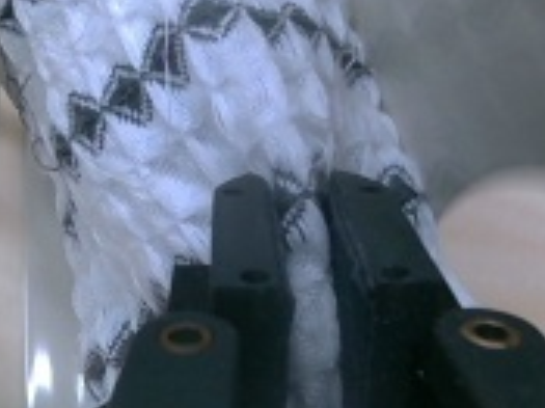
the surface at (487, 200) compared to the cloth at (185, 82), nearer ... The cloth at (185, 82)
